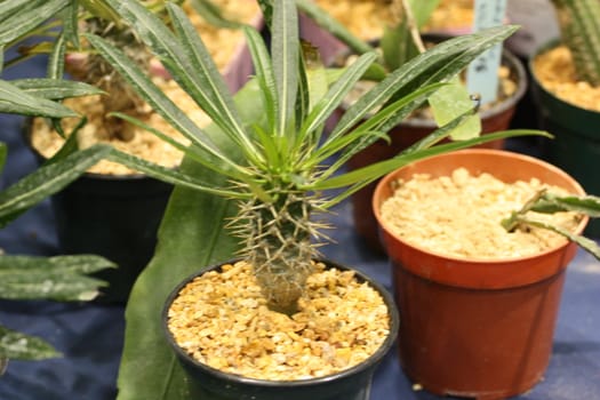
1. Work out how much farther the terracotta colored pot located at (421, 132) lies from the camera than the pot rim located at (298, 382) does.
26.3 cm
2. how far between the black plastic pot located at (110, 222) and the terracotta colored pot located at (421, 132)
21.4 cm
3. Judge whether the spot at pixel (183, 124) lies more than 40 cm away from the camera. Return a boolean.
true
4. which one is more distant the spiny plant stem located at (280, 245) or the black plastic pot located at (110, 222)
the black plastic pot
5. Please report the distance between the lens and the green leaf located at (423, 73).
63.3 cm
